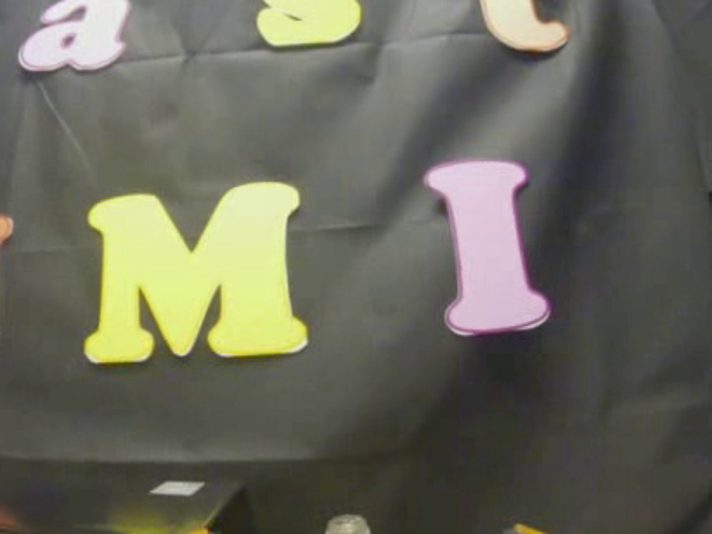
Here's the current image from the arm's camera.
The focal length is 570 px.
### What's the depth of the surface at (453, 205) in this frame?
33.3 inches from the camera.

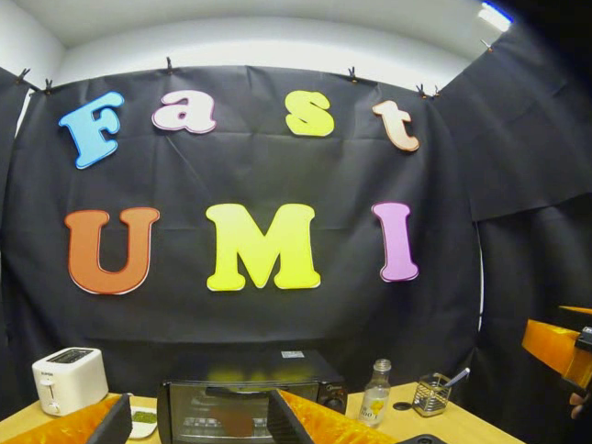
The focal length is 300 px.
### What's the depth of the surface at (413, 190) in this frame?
38.3 inches from the camera.

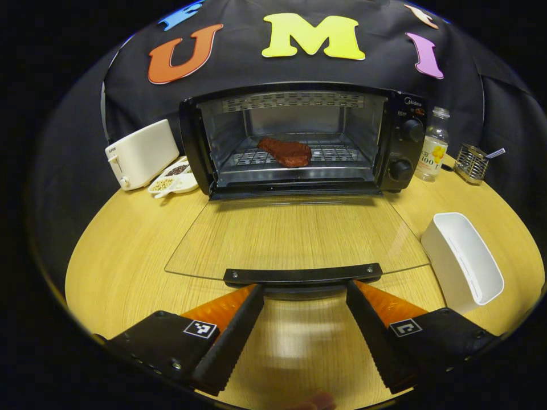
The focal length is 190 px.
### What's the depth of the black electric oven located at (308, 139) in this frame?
15.0 inches from the camera.

